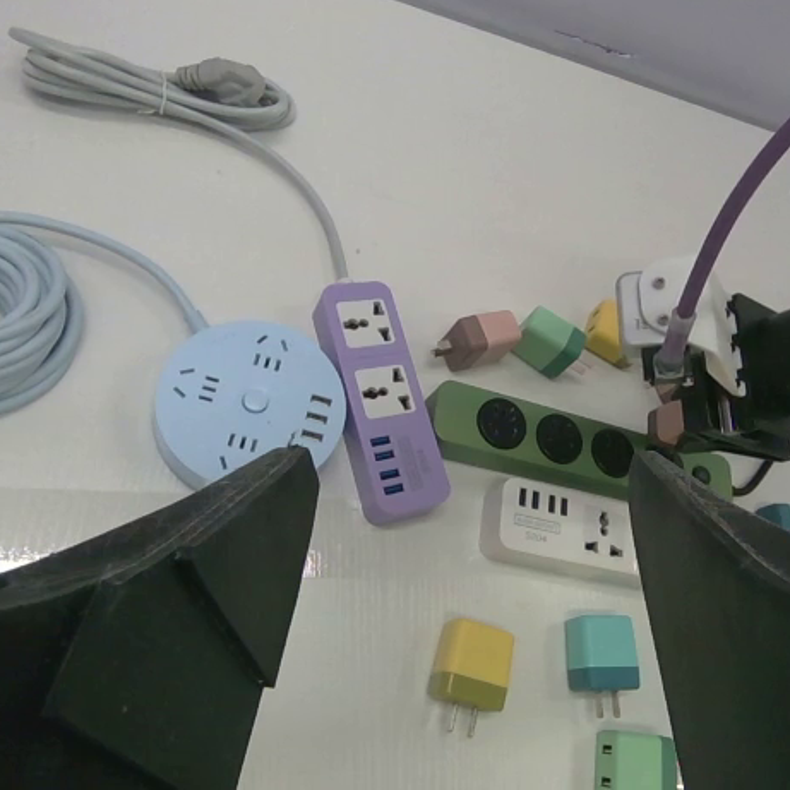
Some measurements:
<question>With the gripper at the image centre, which of its sides is less likely to bump the white power strip, right or left?
(A) right
(B) left</question>
<answer>B</answer>
<question>Holding the round blue socket still, which way must the gripper be shifted, right or left as the camera sees it, to end up at the round blue socket?
(A) right
(B) left</question>
<answer>B</answer>
<question>Suppose the picture is drawn on a screen starting at its top row. Which shows up first, the white power strip or the yellow plug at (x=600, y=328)?
(A) the white power strip
(B) the yellow plug</question>
<answer>B</answer>
<question>Would the white power strip survive a crop that discards the right half of the image?
(A) no
(B) yes</question>
<answer>A</answer>
<question>With a barrier placed midway between the round blue socket and the yellow plug, which side of it in the image, left or right, would the arm reach to grab the yellow plug?
(A) left
(B) right</question>
<answer>B</answer>
<question>Seen from the wrist camera, if the arm fetches the yellow plug and brings it back to the gripper's starting point, is the trip out a move to the left?
(A) no
(B) yes</question>
<answer>A</answer>
